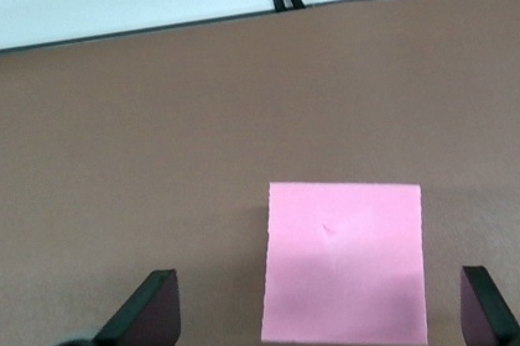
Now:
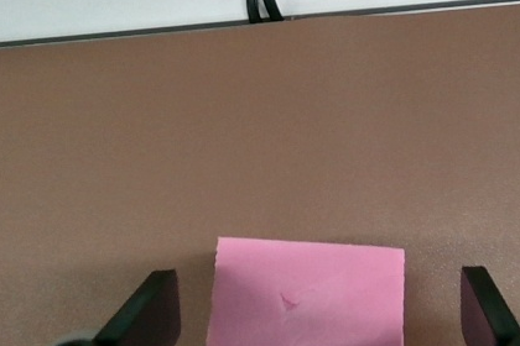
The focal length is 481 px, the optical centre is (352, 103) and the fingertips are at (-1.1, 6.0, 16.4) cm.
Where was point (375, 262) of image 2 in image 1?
[397, 197]
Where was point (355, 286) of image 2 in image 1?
[382, 216]
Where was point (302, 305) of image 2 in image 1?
[340, 232]
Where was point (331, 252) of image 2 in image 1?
[361, 190]
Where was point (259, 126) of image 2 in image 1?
[290, 101]
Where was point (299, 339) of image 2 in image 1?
[339, 259]
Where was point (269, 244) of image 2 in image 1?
[311, 186]
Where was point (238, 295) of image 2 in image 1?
[289, 226]
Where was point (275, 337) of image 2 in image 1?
[320, 260]
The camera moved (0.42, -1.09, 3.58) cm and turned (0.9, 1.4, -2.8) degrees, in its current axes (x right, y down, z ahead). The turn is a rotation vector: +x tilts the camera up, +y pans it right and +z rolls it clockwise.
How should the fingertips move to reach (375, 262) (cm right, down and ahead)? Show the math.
In image 1: (397, 197)
Lens distortion: small
Corrected for the turn = (397, 197) rotated by (-0.9, -1.4, 2.8) degrees = (380, 206)
Parallax in y = 206 − 262 = -56 px
Pixels from centre = 206 − 103 = 103 px
Depth = (focal length × move down − pixels from centre × move ahead) / parallax = (481 × (-1.09) − 103 × 3.58) / (-56) = (-524.29 − 368.74) / (-56) = -893.03 / (-56) = 15.9 cm
Right of the camera = (x − centre x) × depth / focal length = (375 − 352) × 15.9 / 481 = 0.8 cm
Down from the camera = (y − centre y) × depth / focal length = (262 − 103) × 15.9 / 481 = 5.3 cm
From the fingertips = (right, down, depth) − fingertips = (0.8, 5.3, 15.9) − (-1.1, 6.0, 16.4) = (1.9, -0.7, -0.5) cm
If I closed now, would that point be between the fingertips? yes
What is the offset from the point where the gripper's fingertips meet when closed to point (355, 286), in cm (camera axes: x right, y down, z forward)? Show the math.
In image 1: (382, 216)
Lens distortion: small
Corrected for the turn = (382, 216) rotated by (-0.9, -1.4, 2.8) degrees = (365, 225)
Parallax in y = 225 − 286 = -61 px
Pixels from centre = 225 − 103 = 122 px
Depth = (focal length × move down − pixels from centre × move ahead) / parallax = (481 × (-1.09) − 122 × 3.58) / (-61) = (-524.29 − 436.76) / (-61) = -961.05 / (-61) = 15.8 cm
Right of the camera = (x − centre x) × depth / focal length = (355 − 352) × 15.8 / 481 = 0.1 cm
Down from the camera = (y − centre y) × depth / focal length = (286 − 103) × 15.8 / 481 = 6.0 cm
From the fingertips = (right, down, depth) − fingertips = (0.1, 6.0, 15.8) − (-1.1, 6.0, 16.4) = (1.2, 0.0, -0.6) cm
If I closed now, would that point be between the fingertips? yes
